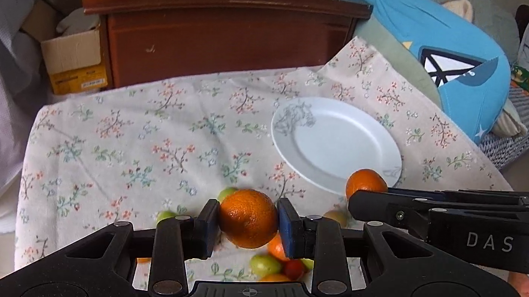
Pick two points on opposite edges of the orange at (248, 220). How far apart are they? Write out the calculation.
Physical size ≈ 3.0 cm
Opposite edges: (248, 189), (248, 248)
Size in the image = 248 − 189 = 59 px
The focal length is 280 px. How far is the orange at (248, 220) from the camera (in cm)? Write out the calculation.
Depth = focal length × physical size ÷ size in the image = 280 × 3.0 ÷ 59 = 14.2 cm
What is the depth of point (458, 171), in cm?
35.6
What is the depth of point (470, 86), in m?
0.318
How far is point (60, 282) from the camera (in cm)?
5.3
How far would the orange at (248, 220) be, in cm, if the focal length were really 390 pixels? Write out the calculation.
Depth = focal length × physical size ÷ size in the image = 390 × 3.0 ÷ 59 = 19.8 cm
